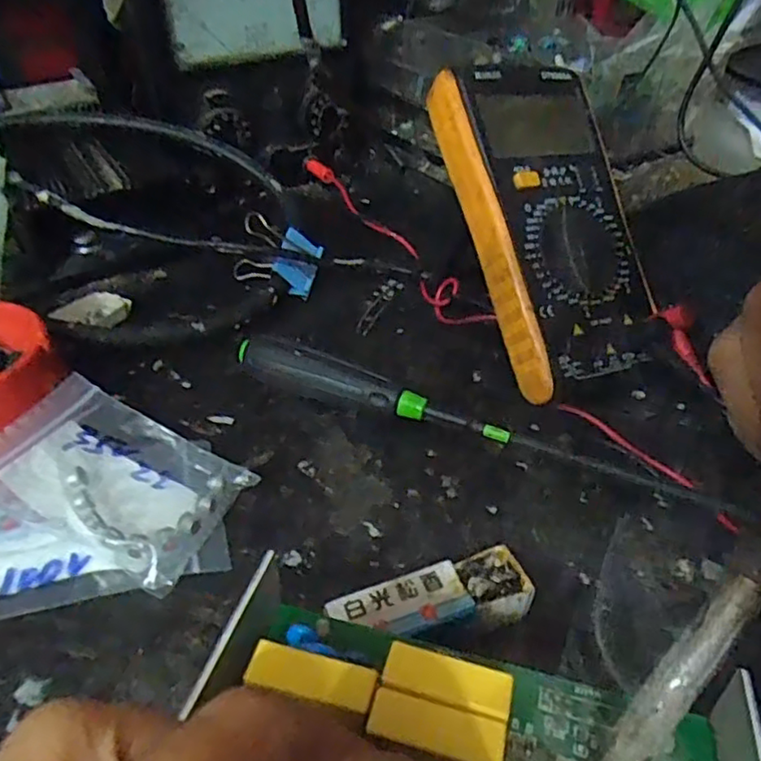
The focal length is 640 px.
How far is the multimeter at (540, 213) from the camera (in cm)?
31.6
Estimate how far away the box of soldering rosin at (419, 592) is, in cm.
21.8
